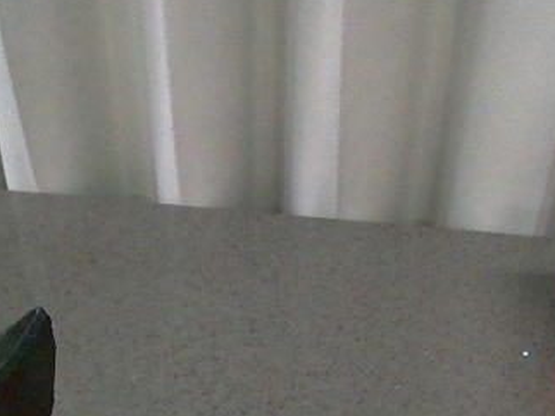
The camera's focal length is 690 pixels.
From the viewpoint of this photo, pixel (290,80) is 646mm away.
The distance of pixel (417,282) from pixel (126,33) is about 359mm.
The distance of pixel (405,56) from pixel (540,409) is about 313mm.
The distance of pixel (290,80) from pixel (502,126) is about 199mm.
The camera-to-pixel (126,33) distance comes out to 657mm.
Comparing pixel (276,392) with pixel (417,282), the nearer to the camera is pixel (276,392).
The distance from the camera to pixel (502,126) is 618mm.
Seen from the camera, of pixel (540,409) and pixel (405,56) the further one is pixel (405,56).
